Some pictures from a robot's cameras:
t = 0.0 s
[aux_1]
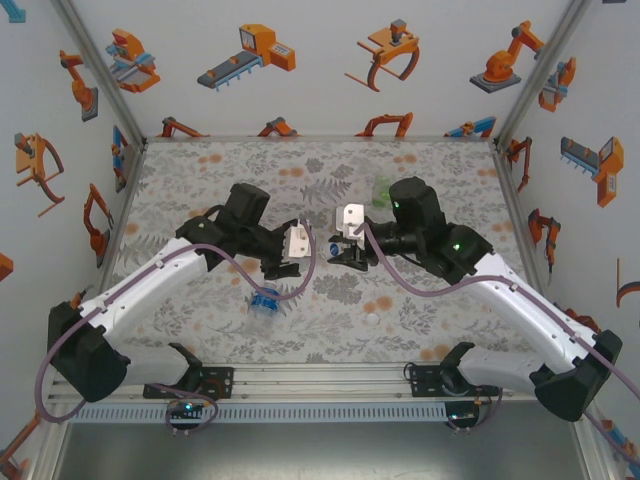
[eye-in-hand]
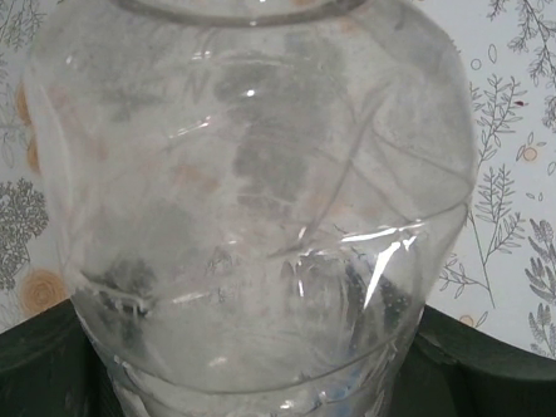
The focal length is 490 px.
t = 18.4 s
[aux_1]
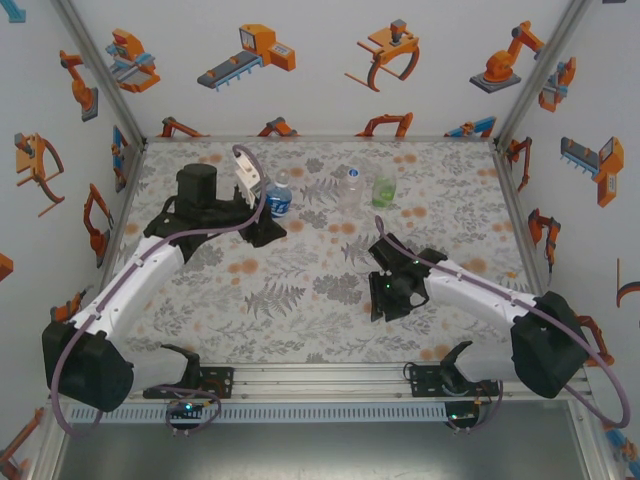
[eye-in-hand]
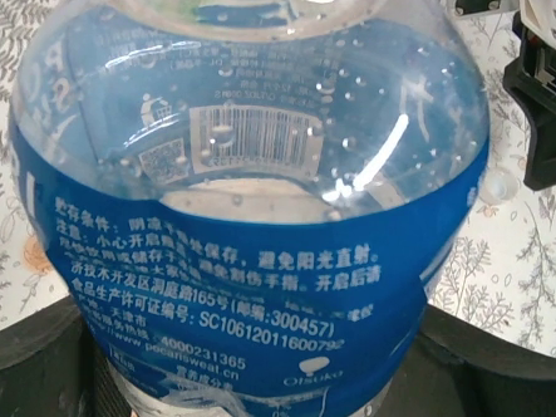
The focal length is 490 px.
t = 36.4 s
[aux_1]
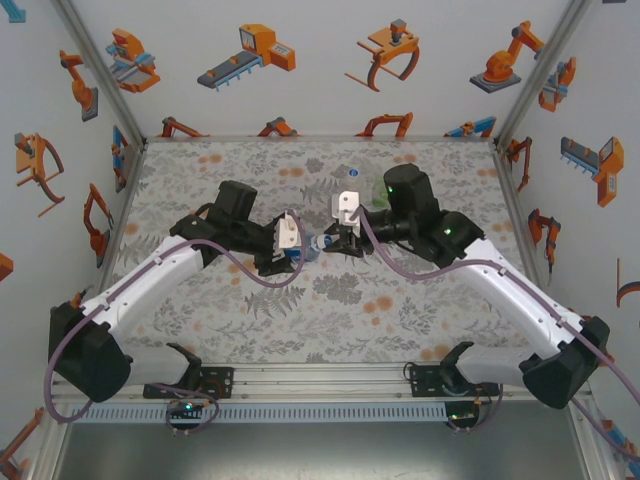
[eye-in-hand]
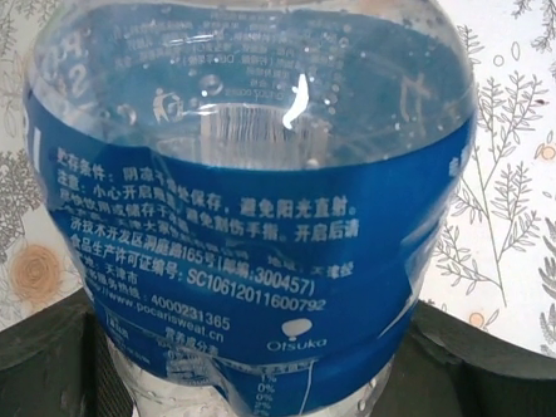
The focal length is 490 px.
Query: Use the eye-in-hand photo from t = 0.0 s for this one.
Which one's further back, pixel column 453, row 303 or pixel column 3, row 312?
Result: Pixel column 3, row 312
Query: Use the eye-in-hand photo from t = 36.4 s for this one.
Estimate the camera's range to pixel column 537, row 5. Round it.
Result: 31 cm
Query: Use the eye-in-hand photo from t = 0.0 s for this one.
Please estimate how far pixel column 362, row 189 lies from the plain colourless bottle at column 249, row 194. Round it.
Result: 7 cm
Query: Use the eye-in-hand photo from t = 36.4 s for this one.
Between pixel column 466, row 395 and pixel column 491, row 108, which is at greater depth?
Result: Pixel column 491, row 108
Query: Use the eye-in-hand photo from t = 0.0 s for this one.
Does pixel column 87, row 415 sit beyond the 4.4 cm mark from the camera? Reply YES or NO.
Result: YES
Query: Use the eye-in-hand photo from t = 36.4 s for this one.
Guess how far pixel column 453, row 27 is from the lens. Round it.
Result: 31 cm
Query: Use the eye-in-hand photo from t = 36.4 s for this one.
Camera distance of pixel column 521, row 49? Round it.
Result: 30 cm
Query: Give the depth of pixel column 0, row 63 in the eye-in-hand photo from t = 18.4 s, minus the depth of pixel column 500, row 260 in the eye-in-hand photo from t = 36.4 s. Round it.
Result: 7 cm
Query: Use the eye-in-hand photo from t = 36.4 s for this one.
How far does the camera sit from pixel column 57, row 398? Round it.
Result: 8 cm
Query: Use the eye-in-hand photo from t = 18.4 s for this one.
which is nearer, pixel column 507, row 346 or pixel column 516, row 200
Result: Pixel column 507, row 346
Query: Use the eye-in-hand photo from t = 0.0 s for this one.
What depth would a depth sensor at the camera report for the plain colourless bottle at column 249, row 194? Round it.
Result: 33 cm
